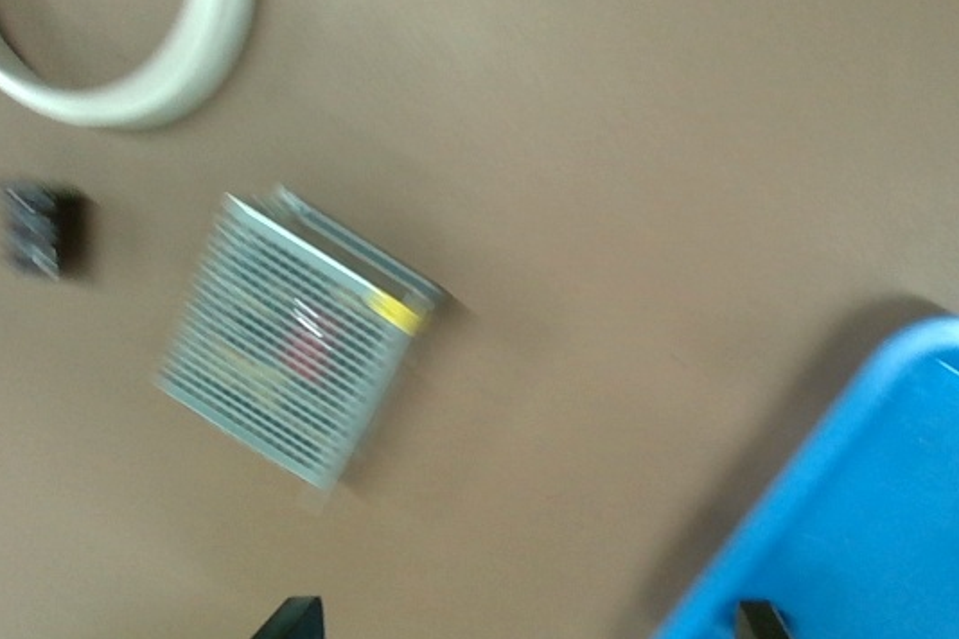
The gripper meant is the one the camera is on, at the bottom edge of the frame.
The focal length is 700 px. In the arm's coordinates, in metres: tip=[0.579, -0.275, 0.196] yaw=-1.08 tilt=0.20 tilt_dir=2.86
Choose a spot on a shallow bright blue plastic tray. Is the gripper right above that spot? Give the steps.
Shallow bright blue plastic tray: at (945, 546)
Where the gripper would land: (606, 406)
Error right in the picture ~ 0.170 m
Error up in the picture ~ -0.068 m
Picture right, in the arm's axes = (cos(yaw), sin(yaw)) = (cos(-1.08), sin(-1.08)) = (0.471, -0.882)
Picture up, in the arm's axes = (-sin(yaw), cos(yaw)) = (0.882, 0.471)
Move = error right * picture right + error up * picture up = 0.170 * (0.471, -0.882) + (-0.068) * (0.882, 0.471) = (0.020, -0.182) m
New position = tip + move = (0.579, -0.275) + (0.020, -0.182) = (0.599, -0.457) m
Distance to move = sqrt(0.020**2 + (-0.182)**2) = 0.183 m
Lined up (within 0.02 m)? 0.183 >= 0.02, so no
